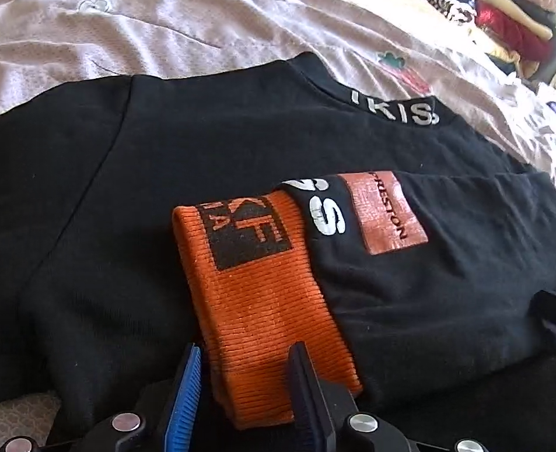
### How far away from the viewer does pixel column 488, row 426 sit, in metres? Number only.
0.124

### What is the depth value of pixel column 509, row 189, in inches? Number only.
9.7

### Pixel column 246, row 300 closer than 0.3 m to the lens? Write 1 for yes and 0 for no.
1

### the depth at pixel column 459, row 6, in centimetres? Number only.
118.7

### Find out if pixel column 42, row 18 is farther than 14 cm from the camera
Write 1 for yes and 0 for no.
1

